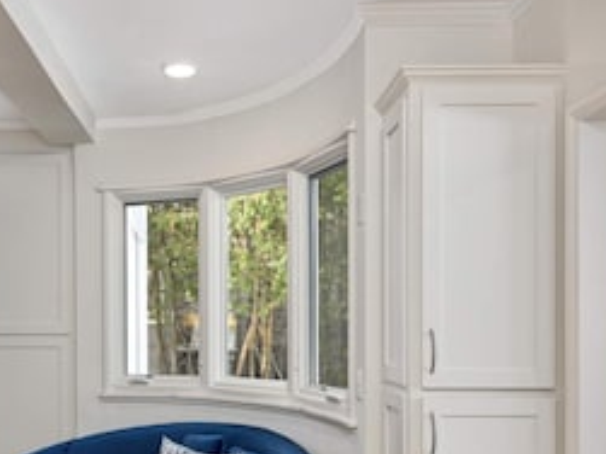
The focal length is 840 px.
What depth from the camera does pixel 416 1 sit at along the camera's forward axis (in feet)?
10.4

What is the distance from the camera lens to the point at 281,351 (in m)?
4.36

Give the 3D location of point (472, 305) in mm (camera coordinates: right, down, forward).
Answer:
(526, 256, 2732)

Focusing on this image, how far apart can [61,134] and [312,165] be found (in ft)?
4.95

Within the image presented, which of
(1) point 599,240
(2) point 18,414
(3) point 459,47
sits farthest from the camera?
(2) point 18,414

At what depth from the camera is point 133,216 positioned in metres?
4.98

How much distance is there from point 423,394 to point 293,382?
1508 mm

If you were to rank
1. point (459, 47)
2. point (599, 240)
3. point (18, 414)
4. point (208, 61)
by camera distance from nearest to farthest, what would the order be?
point (599, 240)
point (459, 47)
point (208, 61)
point (18, 414)

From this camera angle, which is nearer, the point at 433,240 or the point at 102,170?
the point at 433,240

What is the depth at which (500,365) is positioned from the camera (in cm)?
272

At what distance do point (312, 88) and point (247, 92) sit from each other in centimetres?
57

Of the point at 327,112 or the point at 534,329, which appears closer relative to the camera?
the point at 534,329

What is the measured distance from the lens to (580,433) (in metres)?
2.61

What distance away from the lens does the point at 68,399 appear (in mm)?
4738

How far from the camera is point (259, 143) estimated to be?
440cm

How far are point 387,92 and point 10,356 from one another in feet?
9.61

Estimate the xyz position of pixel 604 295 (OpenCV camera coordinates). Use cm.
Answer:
(90, 22, 267)

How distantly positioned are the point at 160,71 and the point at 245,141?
0.69 metres

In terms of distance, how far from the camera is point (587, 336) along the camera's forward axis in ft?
8.66

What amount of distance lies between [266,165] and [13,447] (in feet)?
7.31

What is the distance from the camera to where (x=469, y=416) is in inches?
106

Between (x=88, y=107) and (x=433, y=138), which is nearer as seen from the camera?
(x=433, y=138)

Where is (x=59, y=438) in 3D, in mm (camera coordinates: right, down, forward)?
(-1435, 1238, 4705)
